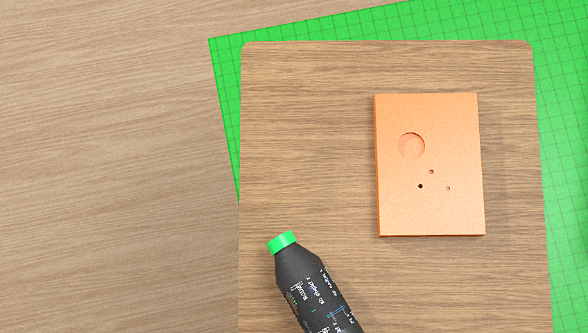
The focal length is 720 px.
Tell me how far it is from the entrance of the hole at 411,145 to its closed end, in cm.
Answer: 0.6
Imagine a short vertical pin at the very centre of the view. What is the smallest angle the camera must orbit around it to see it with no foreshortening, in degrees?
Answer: 79
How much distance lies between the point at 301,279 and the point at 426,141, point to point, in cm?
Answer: 20.2
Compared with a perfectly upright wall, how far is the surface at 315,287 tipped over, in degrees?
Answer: 78
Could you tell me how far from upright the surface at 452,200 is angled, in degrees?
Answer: 90
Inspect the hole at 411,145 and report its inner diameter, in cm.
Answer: 3.0
